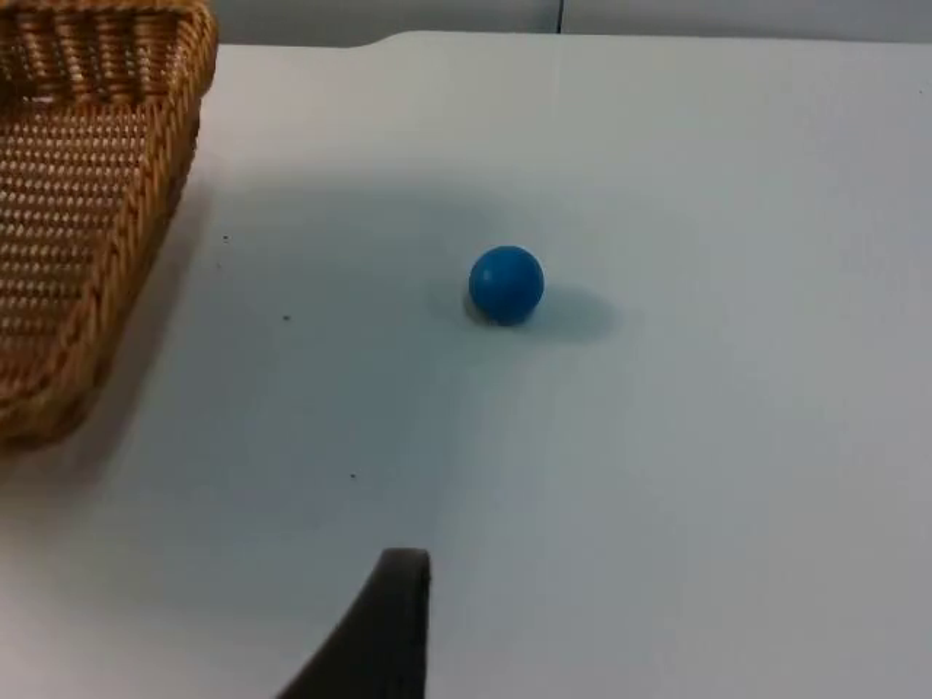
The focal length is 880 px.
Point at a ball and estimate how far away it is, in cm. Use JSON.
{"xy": [506, 281], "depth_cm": 50.0}
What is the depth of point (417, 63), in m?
0.713
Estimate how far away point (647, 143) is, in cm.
65.0
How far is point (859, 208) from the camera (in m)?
0.605
